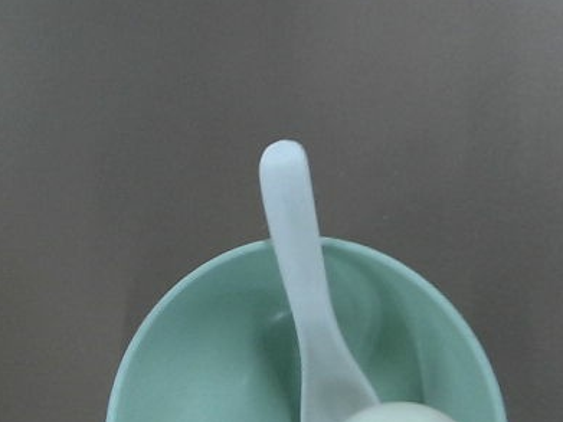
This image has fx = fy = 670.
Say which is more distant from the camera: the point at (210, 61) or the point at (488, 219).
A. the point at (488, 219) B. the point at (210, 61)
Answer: B
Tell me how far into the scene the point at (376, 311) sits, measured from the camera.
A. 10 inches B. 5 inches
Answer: A
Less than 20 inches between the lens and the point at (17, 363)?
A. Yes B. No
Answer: A
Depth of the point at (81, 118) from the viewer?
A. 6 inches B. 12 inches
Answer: B
